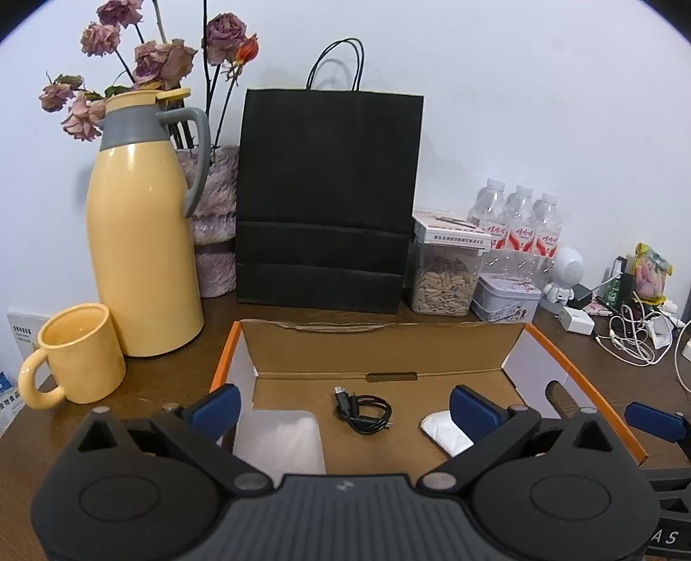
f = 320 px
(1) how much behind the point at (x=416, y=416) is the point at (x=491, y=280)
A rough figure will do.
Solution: About 17 cm.
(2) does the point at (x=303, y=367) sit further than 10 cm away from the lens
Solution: Yes.
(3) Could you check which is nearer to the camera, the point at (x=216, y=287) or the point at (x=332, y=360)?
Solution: The point at (x=332, y=360).
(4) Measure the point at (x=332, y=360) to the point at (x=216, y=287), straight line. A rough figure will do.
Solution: About 26 cm.
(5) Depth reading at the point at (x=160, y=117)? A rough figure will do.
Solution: About 27 cm.
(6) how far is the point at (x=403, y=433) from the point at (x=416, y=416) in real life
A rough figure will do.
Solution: About 3 cm.
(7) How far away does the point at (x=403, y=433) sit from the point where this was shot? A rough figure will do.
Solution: About 28 cm.
